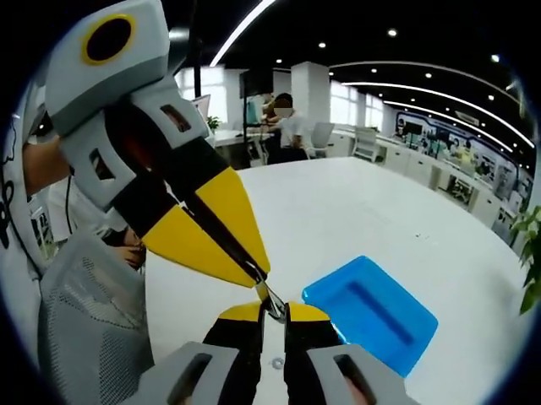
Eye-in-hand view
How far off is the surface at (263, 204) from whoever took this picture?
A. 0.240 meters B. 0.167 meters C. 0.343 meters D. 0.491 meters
D
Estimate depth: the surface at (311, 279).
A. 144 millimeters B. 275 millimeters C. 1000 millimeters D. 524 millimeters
B
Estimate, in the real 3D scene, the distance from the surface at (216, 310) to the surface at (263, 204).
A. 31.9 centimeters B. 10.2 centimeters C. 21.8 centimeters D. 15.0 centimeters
A
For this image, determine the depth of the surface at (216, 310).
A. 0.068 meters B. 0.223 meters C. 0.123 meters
B
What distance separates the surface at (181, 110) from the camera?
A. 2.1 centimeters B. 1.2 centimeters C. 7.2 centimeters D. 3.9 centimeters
C
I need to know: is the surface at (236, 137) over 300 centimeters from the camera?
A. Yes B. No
B
